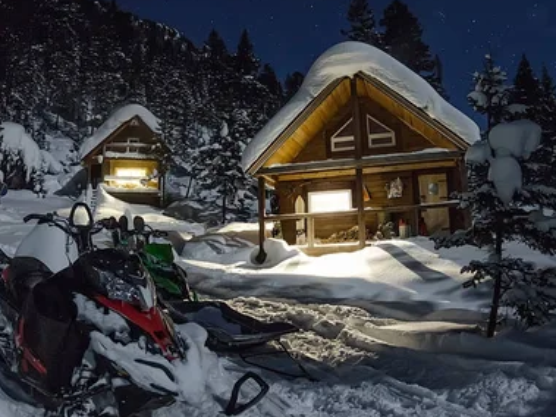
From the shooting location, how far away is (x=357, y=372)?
190 inches

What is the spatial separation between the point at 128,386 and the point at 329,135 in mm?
15911

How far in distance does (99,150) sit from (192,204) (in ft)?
28.9

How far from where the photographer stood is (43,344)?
12.0 feet

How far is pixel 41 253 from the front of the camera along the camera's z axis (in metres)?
6.31

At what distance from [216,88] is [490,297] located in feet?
205

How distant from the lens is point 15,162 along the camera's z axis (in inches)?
1498

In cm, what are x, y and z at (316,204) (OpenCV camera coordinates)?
(162, -16, 2019)

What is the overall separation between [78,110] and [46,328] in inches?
2937

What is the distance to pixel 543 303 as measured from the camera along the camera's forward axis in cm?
537

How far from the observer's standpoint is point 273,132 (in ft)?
52.5

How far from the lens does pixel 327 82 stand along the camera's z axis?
16055 mm

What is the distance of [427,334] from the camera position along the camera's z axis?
5.85 metres

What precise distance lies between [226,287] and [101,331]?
8.43 meters

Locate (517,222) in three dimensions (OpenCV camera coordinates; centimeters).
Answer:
(288, 17, 563)

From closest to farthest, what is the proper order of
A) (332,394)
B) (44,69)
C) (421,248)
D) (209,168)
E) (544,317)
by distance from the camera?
(332,394)
(544,317)
(421,248)
(209,168)
(44,69)

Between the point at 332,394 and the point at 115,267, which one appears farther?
the point at 332,394

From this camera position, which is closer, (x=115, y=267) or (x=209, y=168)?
(x=115, y=267)

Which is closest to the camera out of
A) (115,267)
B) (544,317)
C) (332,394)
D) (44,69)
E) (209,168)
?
(115,267)

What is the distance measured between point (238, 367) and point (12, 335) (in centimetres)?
207

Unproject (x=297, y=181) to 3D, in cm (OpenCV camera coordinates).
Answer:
(80, -110, 1951)

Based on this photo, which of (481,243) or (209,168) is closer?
(481,243)

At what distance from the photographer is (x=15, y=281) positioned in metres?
4.58
